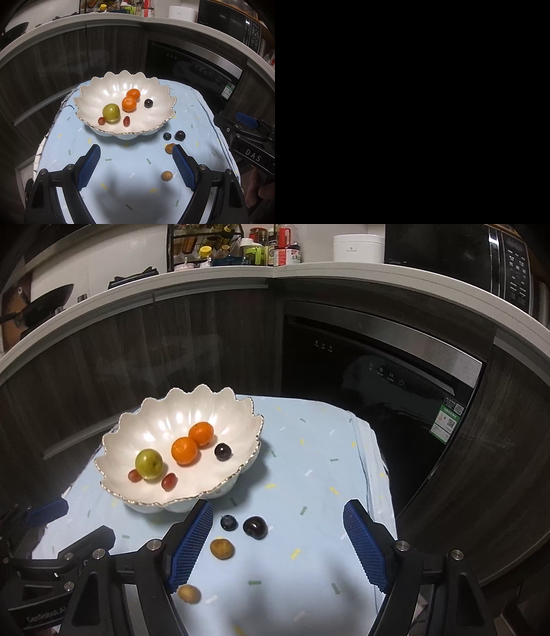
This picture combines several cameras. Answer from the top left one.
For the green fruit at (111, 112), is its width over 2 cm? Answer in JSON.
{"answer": true}
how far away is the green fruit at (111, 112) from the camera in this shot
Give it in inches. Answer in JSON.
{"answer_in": 10.0}
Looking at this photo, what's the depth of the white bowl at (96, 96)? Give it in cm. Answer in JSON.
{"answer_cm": 33.0}
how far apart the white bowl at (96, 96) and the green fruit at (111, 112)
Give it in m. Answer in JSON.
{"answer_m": 0.118}
